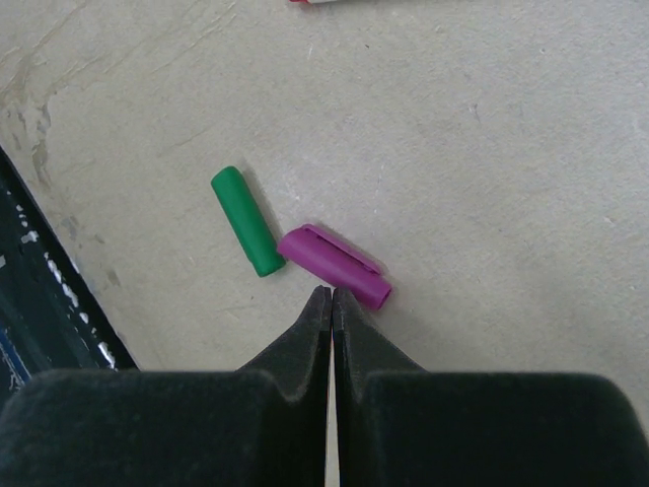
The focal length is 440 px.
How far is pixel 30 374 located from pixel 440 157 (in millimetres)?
239

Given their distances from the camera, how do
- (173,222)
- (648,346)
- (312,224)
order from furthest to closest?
(173,222) → (312,224) → (648,346)

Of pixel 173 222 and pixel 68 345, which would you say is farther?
pixel 68 345

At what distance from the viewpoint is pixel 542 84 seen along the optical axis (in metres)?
0.125

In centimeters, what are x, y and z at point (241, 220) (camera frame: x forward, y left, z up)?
(16.4, 3.1, 0.8)

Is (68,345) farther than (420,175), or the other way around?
(68,345)

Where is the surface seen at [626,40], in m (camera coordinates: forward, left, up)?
(0.116, -0.082, 0.055)

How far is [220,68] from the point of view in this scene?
171mm

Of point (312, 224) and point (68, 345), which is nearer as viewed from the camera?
point (312, 224)

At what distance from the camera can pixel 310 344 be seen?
93mm

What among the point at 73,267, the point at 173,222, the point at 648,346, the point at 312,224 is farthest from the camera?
the point at 73,267

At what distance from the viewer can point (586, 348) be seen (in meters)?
0.127

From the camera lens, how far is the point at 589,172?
12.3 centimetres

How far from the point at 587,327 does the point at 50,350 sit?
0.245 meters

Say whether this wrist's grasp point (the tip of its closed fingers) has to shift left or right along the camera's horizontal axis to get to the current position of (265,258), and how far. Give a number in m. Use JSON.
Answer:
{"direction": "left", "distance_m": 0.024}

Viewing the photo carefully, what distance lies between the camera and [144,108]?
0.621 feet

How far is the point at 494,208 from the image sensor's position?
5.30 inches

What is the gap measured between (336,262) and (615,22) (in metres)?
0.106

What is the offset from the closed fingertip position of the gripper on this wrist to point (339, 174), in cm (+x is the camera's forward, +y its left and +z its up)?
(0.6, -0.3, 4.2)

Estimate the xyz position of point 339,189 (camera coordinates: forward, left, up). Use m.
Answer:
(0.156, -0.005, 0.019)

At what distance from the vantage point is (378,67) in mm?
145

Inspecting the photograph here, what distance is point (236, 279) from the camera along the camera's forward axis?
179 millimetres

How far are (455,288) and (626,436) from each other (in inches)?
4.45

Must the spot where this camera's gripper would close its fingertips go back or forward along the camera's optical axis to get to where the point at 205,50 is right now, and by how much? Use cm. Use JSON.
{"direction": "forward", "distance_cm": 2.4}

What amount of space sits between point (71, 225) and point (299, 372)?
7.36 inches

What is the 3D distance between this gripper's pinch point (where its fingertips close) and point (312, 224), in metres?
0.028

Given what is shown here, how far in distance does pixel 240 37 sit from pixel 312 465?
6.04 inches
